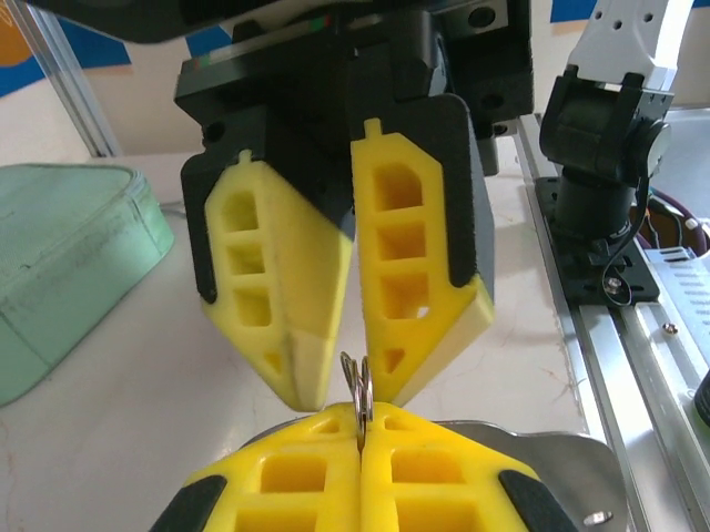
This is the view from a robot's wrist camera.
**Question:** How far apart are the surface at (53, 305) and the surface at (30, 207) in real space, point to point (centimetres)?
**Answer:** 12.2 cm

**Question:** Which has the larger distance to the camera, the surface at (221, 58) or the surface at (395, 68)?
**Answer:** the surface at (221, 58)

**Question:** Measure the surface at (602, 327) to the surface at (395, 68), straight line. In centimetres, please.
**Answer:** 31.7 cm

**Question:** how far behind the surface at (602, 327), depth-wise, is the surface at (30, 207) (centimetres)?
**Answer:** 8.4 cm

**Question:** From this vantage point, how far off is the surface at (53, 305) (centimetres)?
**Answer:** 36.5 cm

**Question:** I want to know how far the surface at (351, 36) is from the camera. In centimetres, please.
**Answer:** 10.1 cm

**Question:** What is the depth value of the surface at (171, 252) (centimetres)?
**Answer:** 49.2 cm

